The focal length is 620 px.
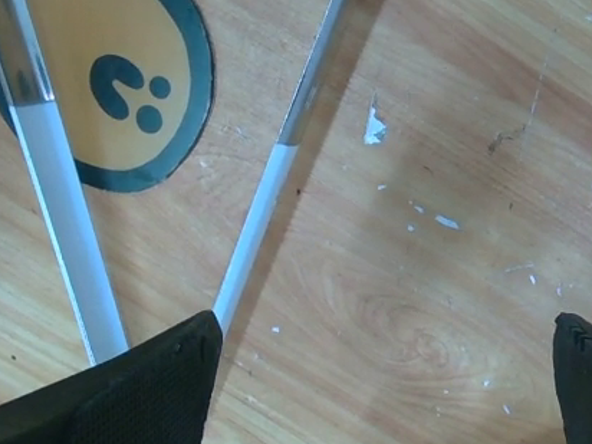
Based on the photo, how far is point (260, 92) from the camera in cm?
22.4

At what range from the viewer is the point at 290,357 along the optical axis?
246mm

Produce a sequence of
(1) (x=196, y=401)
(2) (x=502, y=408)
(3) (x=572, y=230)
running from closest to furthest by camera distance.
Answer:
(1) (x=196, y=401) < (3) (x=572, y=230) < (2) (x=502, y=408)

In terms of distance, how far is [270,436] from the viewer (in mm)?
257

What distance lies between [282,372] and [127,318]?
6.5 cm

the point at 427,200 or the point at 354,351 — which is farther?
the point at 354,351

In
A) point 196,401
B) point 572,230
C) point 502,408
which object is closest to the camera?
point 196,401

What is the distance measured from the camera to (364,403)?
9.57 inches

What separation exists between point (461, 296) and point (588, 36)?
0.10 meters

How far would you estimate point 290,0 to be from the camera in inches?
8.44

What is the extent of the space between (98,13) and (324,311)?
131 mm

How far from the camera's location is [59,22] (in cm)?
23.5

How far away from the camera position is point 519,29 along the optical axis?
0.20 metres

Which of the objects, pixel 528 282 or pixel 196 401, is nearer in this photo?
pixel 196 401

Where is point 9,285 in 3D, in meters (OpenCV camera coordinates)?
(-0.111, 0.026, 0.267)

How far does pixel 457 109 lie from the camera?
0.21 m

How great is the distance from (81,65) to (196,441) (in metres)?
0.15

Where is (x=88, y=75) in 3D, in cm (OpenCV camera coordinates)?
(-7.1, -5.1, 23.7)

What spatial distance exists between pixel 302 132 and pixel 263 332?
0.08 metres

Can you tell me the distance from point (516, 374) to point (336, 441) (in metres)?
0.08

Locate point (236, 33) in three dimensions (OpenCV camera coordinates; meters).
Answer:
(-0.019, -0.064, 0.222)

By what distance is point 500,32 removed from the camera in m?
0.20
